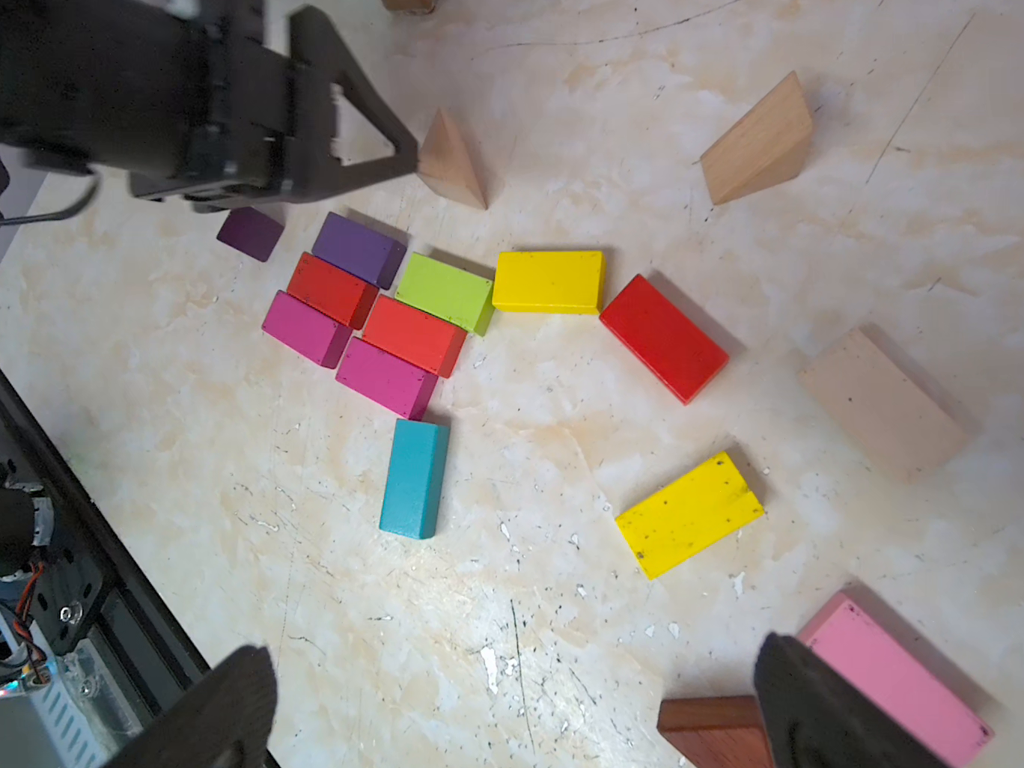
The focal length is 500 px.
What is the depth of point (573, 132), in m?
0.305
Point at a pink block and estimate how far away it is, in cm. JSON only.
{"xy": [842, 634], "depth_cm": 20.9}
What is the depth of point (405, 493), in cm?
28.9
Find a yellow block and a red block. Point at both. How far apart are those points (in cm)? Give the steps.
Yellow block: pixel (707, 503), depth ≈ 23.4 cm
Red block: pixel (683, 356), depth ≈ 24.8 cm
Difference in the image plane ≈ 6.5 cm
Depth difference = 24.8 - 23.4 = 1.4 cm
Total distance = sqrt(difference in the image plane^2 + depth difference^2) = sqrt(6.5^2 + 1.4^2) = 6.6 cm
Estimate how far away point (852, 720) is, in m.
0.072
